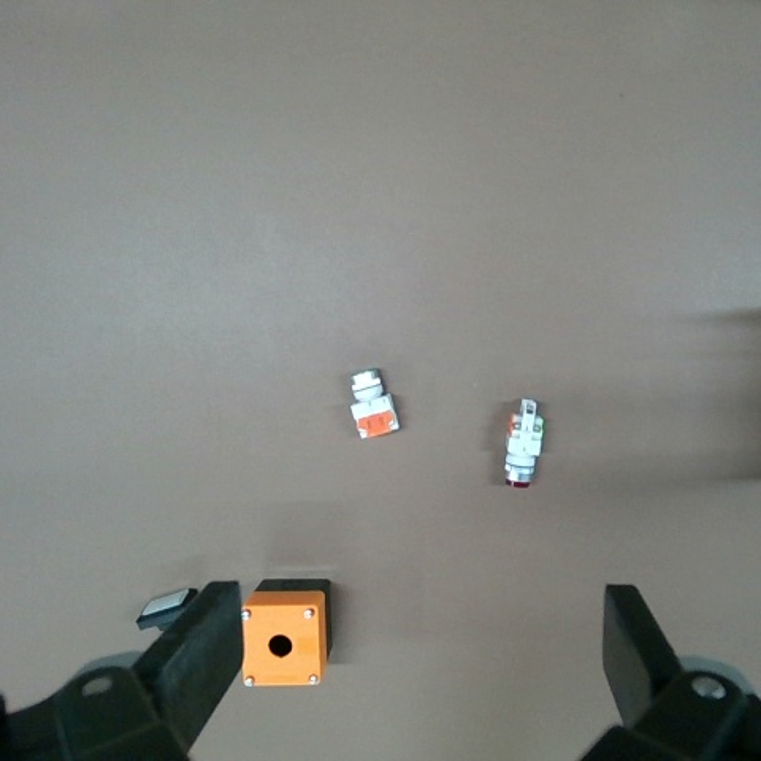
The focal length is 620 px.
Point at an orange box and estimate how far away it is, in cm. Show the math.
Location: (286, 617)
Edges: (286, 581), (286, 685)
Span in pixels = 685 - 581 = 104 px
Actual span: about 9.5 cm
Depth = focal length * actual span / span in pixels = 620 * 9.5 / 104 = 56.6 cm
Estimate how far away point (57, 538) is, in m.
0.61
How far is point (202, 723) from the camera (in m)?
0.13
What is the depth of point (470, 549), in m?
0.62
